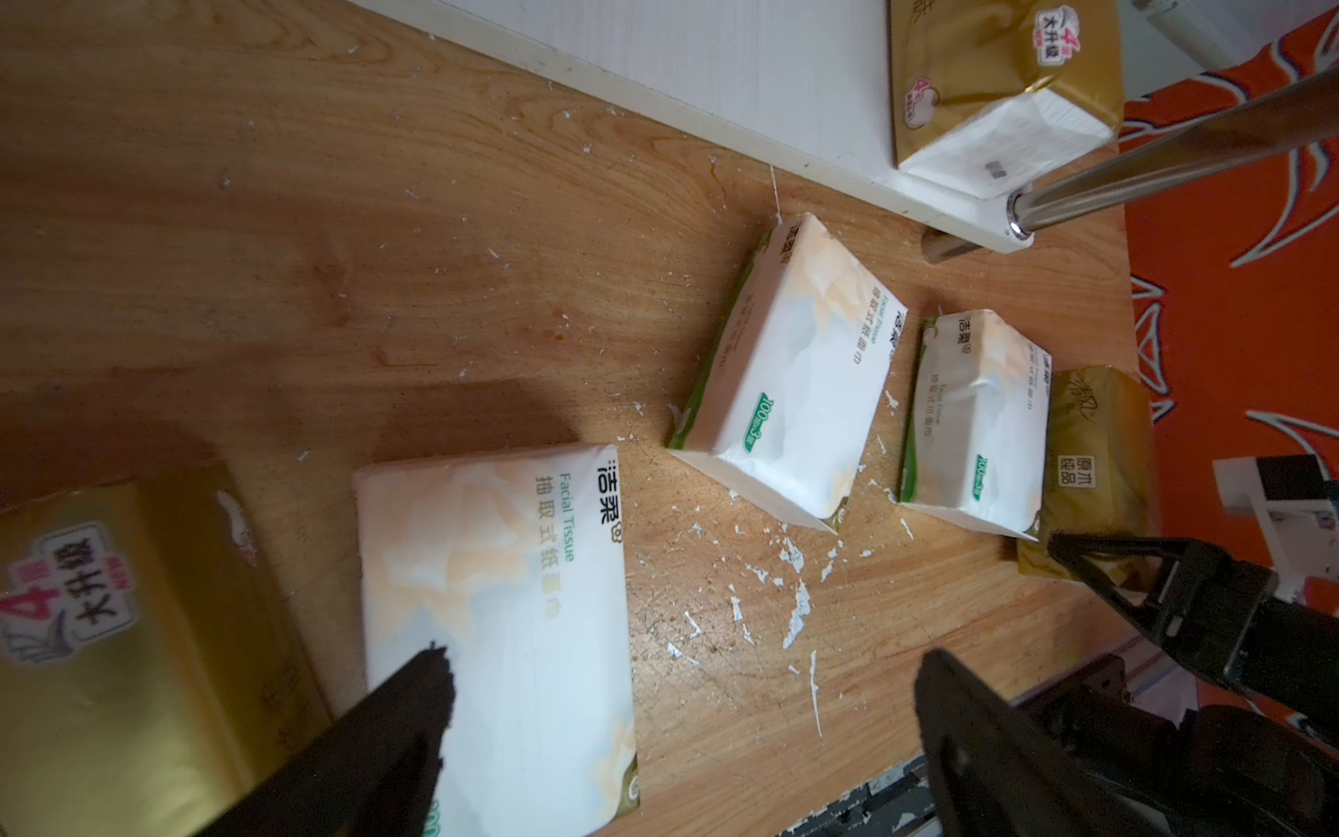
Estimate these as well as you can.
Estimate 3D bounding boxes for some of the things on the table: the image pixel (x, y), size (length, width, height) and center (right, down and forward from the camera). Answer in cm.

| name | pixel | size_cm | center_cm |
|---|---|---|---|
| white tissue pack | [780, 413] | [13.0, 8.5, 5.6] | [6.1, -2.1, 25.6] |

